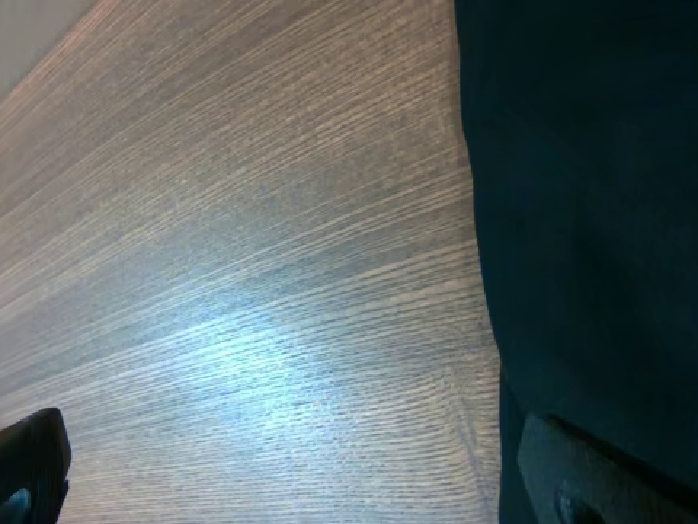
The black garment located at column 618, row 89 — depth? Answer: 0.148 meters
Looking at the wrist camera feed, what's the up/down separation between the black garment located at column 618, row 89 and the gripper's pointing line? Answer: up: 0.059 meters
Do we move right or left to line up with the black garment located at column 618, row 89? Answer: right
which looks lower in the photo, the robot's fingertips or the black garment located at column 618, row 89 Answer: the robot's fingertips
